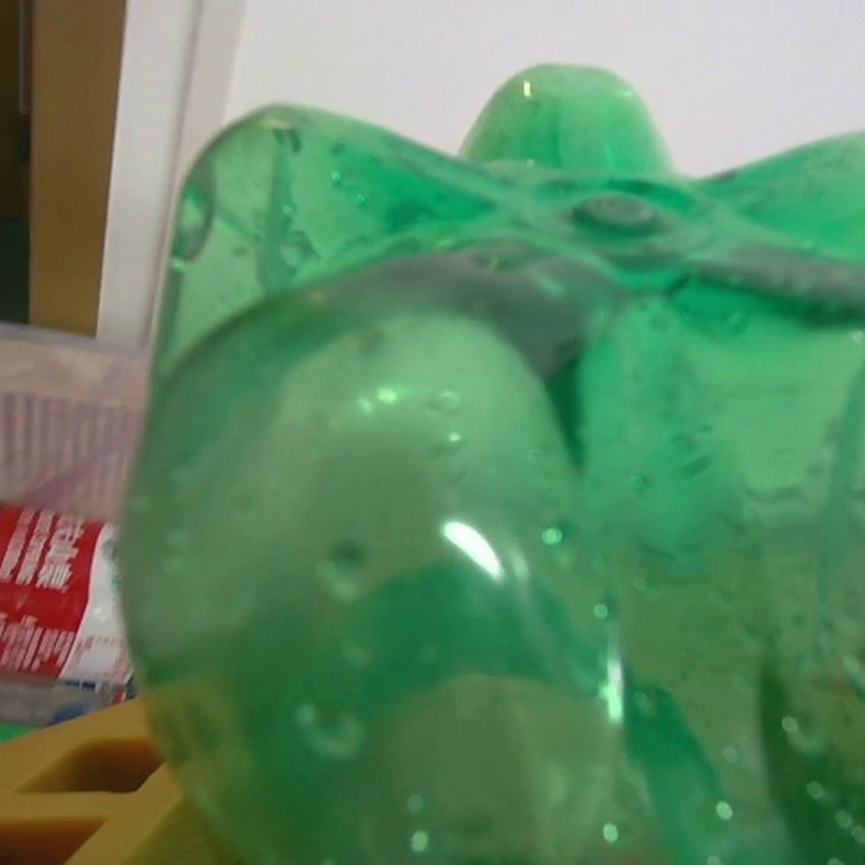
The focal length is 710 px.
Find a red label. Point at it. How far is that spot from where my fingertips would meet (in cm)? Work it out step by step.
Where the fingertips would meet: at (514, 684), depth ≈ 9.4 cm
Red label: at (20, 611), depth ≈ 25.5 cm
Ahead = object depth − fingertip depth = 25.5 − 9.4 = 16.1 cm
Right of the fingertips ≈ -18.0 cm
Down from the fingertips ≈ 3.3 cm
Straight-line distance = √(ahead² + right² + down²) = √(16.1² + (-18.0)² + 3.3²) = 24.4 cm
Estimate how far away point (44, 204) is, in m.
0.486
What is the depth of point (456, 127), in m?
0.525
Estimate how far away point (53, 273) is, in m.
0.523
